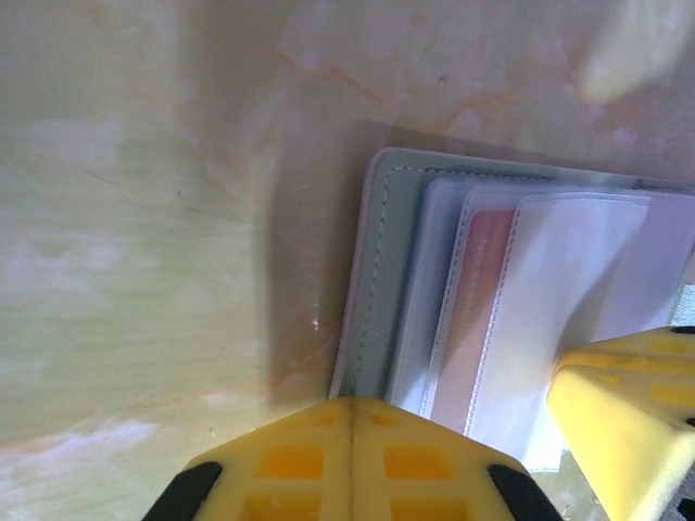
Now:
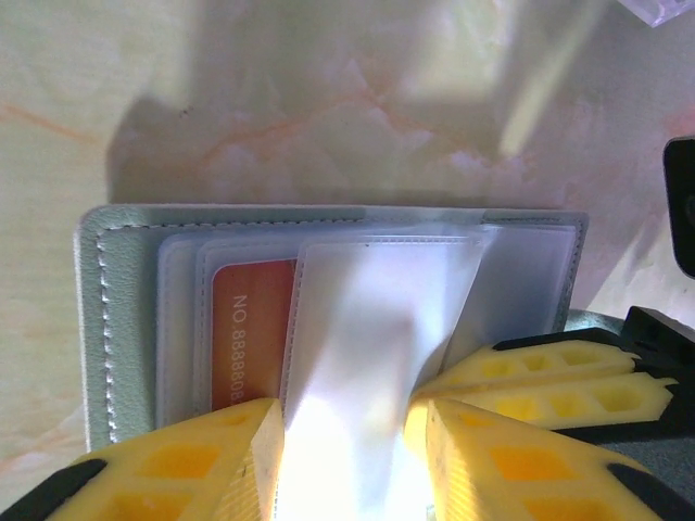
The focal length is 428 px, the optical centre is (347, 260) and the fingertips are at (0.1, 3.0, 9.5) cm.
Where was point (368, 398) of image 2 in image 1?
[534, 347]
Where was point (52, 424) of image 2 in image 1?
[313, 350]
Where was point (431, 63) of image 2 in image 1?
[614, 43]
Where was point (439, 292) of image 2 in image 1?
[599, 250]
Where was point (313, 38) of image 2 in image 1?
[536, 17]
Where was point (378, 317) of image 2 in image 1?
[556, 270]
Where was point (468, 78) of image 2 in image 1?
[639, 58]
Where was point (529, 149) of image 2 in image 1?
[671, 130]
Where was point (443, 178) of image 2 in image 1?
[607, 151]
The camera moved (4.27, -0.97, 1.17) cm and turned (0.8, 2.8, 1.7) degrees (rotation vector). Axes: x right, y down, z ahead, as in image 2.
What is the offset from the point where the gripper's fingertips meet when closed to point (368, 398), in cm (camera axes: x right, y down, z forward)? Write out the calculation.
Match in image 1: (534, 347)
Lens distortion: small
With the camera's turn undone = (534, 347) rotated by (-0.8, -2.8, -1.7) degrees = (513, 346)
Shift in x = 513 - 368 = 145 px
Pixels from centre = 513 - 347 = 166 px
Depth = (focal length * move right - pixels from centre * move ahead) / shift = (428 * 4.27 - 166 * 1.17) / 145 = (1827.56 - 194.22) / 145 = 1633.34 / 145 = 11.3 cm
Right of the camera = (x - centre x) * depth / focal length = (368 - 347) * 11.3 / 428 = 0.6 cm
Down from the camera = (y - centre y) * depth / focal length = (398 - 260) * 11.3 / 428 = 3.6 cm
Offset = (right, down, depth) - fingertips = (0.6, 3.6, 11.3) - (0.1, 3.0, 9.5) = (0.5, 0.6, 1.8) cm
Would the fingertips close on that exact spot? maybe
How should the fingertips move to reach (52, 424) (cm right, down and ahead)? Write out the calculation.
Match in image 1: (313, 350)
Lens distortion: small
With the camera's turn undone = (313, 350) rotated by (-0.8, -2.8, -1.7) degrees = (295, 358)
Shift in x = 295 - 52 = 243 px
Pixels from centre = 295 - 347 = -52 px
Depth = (focal length * move right - pixels from centre * move ahead) / shift = (428 * 4.27 - (-52) * 1.17) / 243 = (1827.56 - (-60.84)) / 243 = 1888.4 / 243 = 7.8 cm
Right of the camera = (x - centre x) * depth / focal length = (52 - 347) * 7.8 / 428 = -5.4 cm
Down from the camera = (y - centre y) * depth / focal length = (424 - 260) * 7.8 / 428 = 3.0 cm
Offset = (right, down, depth) - fingertips = (-5.4, 3.0, 7.8) - (0.1, 3.0, 9.5) = (-5.5, 0.0, -1.7) cm
Would the fingertips close on that exact spot? no
